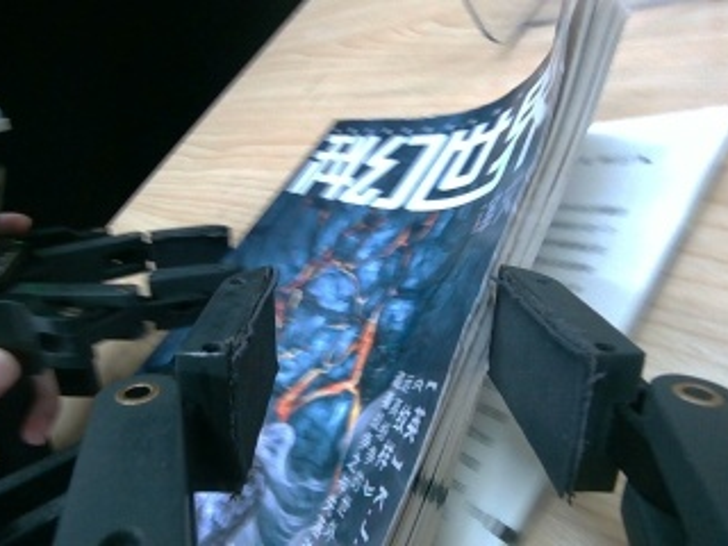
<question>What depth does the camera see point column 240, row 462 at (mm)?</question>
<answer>74 mm</answer>
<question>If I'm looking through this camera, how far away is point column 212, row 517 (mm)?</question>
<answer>149 mm</answer>
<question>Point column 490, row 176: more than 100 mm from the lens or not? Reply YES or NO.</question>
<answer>YES</answer>
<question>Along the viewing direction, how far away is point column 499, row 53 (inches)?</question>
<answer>9.4 in</answer>
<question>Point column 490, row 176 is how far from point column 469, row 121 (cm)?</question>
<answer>3.9 cm</answer>
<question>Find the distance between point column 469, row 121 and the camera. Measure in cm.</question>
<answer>20.1 cm</answer>
